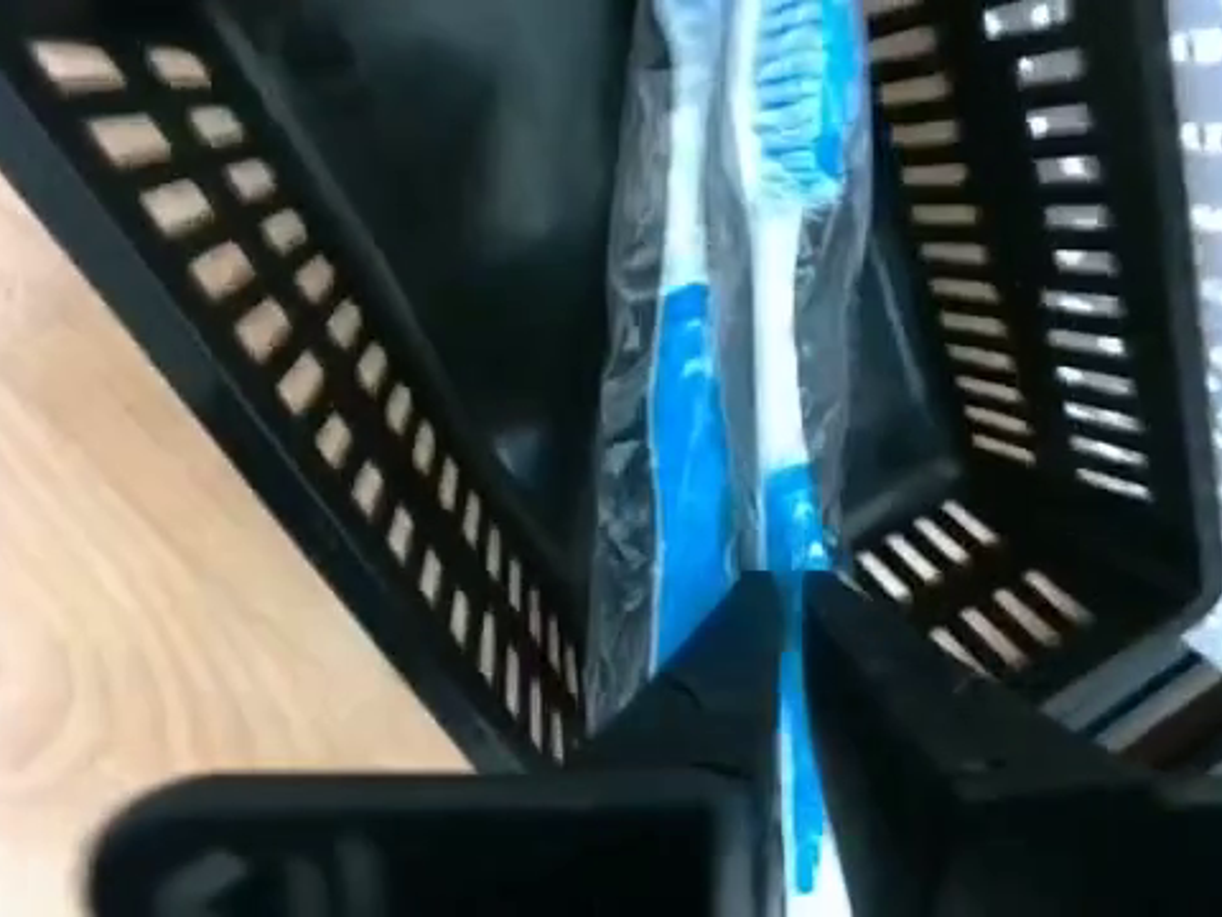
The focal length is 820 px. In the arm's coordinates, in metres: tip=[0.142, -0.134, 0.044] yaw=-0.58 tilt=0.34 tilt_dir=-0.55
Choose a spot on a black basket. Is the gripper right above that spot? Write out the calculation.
Black basket: at (250, 149)
Going straight down, the gripper lands at: (675, 477)
Gap right in the picture ≈ -0.060 m
Gap up in the picture ≈ 0.057 m
Picture right, in the arm's axes = (cos(yaw), sin(yaw)) = (cos(-0.58), sin(-0.58)) = (0.836, -0.548)
Picture up, in the arm's axes = (-sin(yaw), cos(yaw)) = (0.548, 0.836)
Move = gap right * picture right + gap up * picture up = -0.060 * (0.836, -0.548) + 0.057 * (0.548, 0.836) = (-0.019, 0.081) m
New position = tip + move = (0.142, -0.134) + (-0.019, 0.081) = (0.123, -0.053) m
Distance to move = sqrt((-0.019)^2 + 0.081^2) = 0.083 m
Lined up (within 0.02 m)? 0.083 >= 0.02, so no
